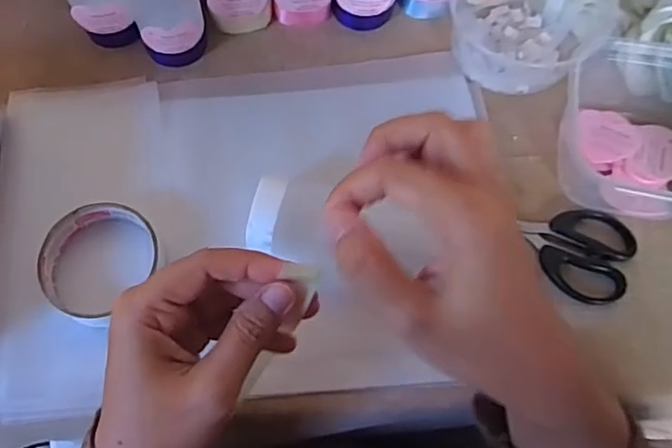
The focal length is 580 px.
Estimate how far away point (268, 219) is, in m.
0.369
